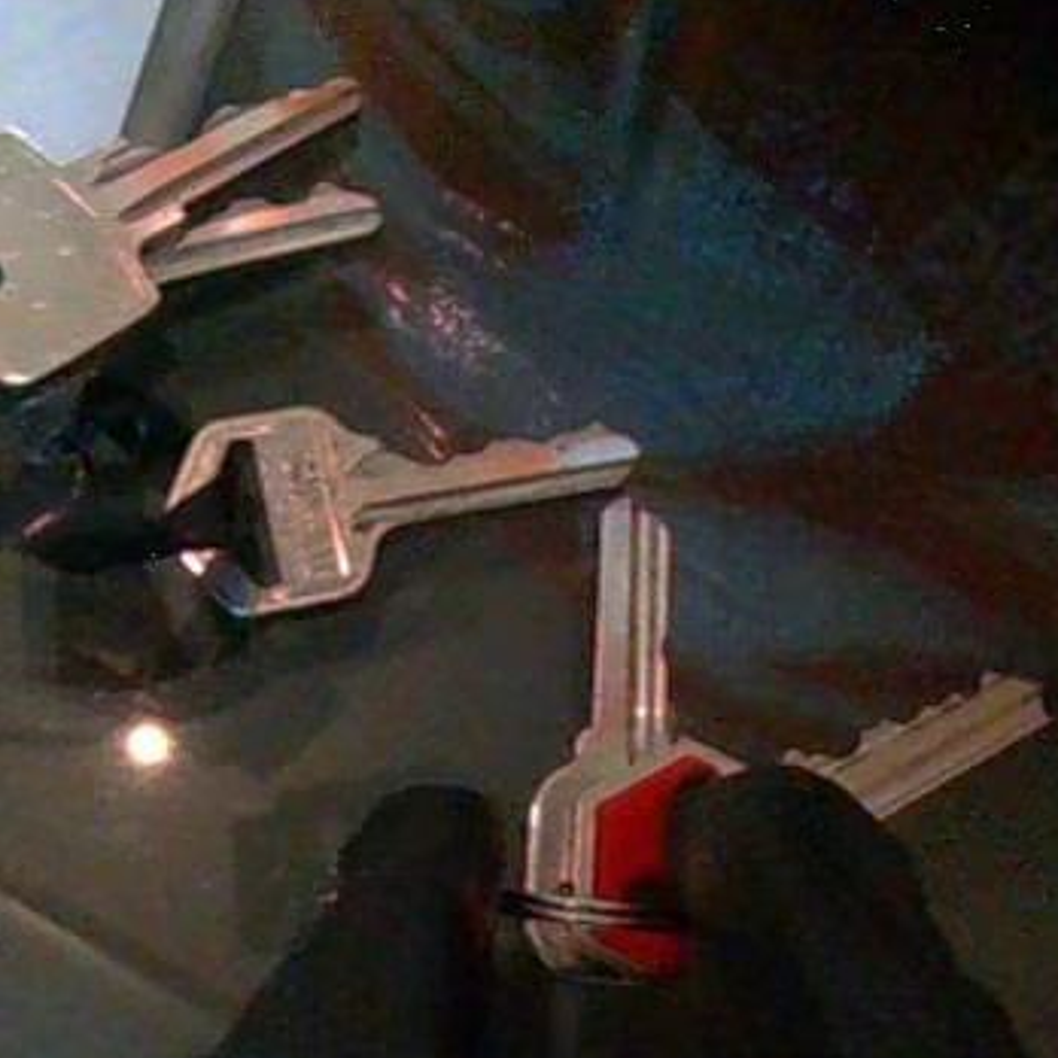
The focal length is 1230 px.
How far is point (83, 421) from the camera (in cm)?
11.0
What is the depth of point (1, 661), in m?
0.114
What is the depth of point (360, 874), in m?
0.092
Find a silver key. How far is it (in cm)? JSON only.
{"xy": [332, 490], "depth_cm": 11.5}
